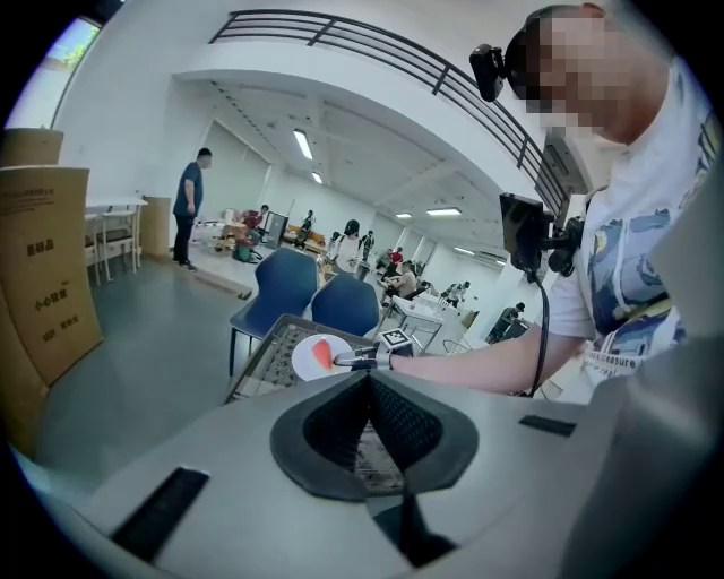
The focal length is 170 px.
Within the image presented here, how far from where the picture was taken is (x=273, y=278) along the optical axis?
111.4 cm

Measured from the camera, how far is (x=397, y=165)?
2814 mm

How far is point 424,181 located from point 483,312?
260.8 centimetres

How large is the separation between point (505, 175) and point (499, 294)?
1.707 m

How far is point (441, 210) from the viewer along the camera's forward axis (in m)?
3.456

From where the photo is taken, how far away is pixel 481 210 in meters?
2.929

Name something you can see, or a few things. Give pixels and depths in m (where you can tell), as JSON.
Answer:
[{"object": "plate", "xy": [307, 360], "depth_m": 0.391}, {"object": "standing man", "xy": [188, 208]}]

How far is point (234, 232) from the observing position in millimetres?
3209

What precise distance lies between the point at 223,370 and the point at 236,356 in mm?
178

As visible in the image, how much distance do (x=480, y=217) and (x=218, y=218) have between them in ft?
20.702

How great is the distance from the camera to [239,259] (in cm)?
312.5

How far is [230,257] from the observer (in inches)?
119.74

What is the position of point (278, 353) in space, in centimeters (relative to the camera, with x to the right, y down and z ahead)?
(-30.1, 23.8, 54.6)

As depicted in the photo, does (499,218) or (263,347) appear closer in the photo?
(263,347)

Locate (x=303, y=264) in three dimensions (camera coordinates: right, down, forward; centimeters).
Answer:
(-42.5, -15.8, 116.7)

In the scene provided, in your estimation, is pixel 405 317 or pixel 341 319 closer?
pixel 341 319

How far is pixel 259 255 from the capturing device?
365.4cm

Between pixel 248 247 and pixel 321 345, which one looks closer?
pixel 321 345
